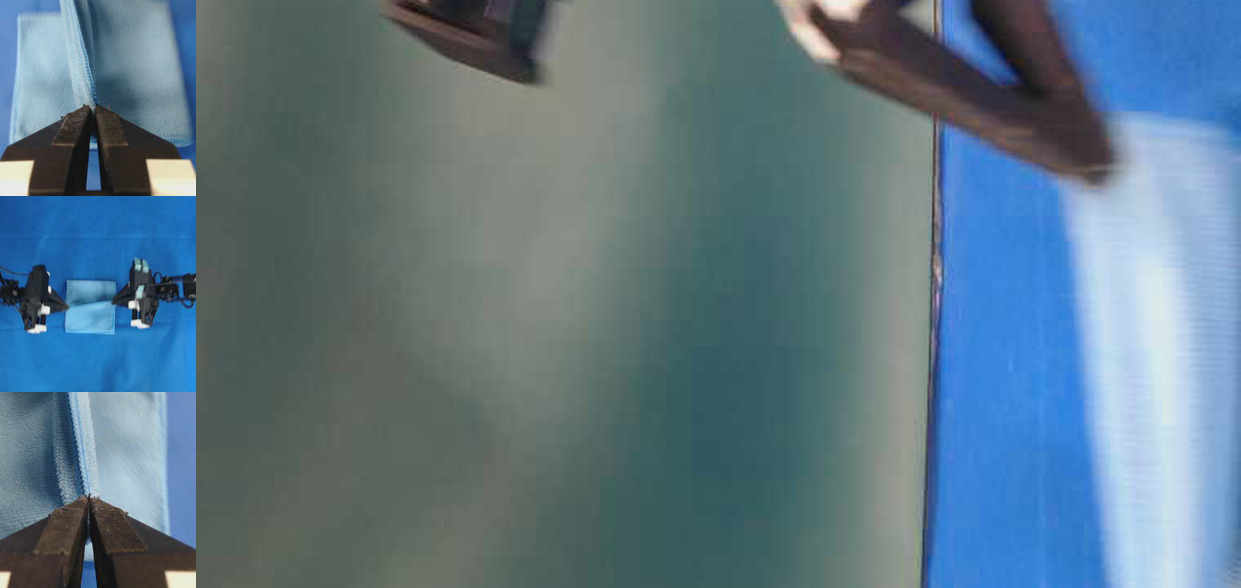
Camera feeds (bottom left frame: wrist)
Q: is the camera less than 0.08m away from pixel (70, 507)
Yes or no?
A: no
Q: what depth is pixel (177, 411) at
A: 0.277m
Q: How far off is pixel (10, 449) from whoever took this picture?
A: 0.230m
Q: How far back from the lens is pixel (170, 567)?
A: 0.089m
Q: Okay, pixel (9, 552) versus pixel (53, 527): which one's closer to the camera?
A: pixel (9, 552)
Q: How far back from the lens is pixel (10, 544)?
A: 0.099m
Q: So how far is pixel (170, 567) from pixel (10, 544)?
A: 0.045m
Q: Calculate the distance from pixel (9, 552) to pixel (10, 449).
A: 0.148m
